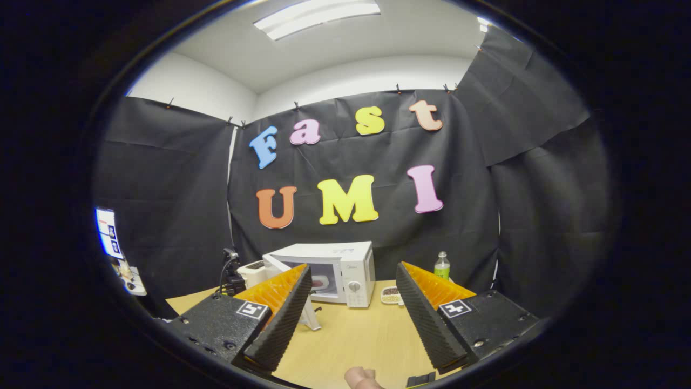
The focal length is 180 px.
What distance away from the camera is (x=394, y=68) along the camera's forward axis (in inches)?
54.95

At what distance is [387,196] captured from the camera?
0.925 meters

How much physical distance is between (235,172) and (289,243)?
710mm

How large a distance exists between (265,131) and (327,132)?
490 mm

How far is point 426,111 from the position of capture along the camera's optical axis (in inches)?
36.37

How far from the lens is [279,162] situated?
108.9 cm

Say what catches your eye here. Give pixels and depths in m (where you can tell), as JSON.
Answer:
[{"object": "white microwave", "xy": [334, 267], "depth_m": 0.575}, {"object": "wooden table", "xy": [356, 335]}, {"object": "small dish", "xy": [390, 295], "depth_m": 0.591}, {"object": "green bottle", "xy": [441, 266], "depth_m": 0.540}]

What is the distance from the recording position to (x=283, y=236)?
1020 millimetres

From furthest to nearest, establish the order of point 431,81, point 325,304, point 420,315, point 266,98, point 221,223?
point 266,98, point 431,81, point 221,223, point 325,304, point 420,315

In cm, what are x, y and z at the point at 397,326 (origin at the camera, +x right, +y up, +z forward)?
(15.5, -45.2, 38.1)

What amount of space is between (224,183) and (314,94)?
1393 millimetres

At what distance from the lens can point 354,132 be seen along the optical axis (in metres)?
1.029

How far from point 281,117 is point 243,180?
1.987 ft

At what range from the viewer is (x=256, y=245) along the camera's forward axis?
1013 millimetres

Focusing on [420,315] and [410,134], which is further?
[410,134]

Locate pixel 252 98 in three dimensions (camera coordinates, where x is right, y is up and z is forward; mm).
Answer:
(-1355, 1626, 1836)

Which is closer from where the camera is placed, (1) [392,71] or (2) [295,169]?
(2) [295,169]

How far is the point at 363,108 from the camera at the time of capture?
1.035 metres
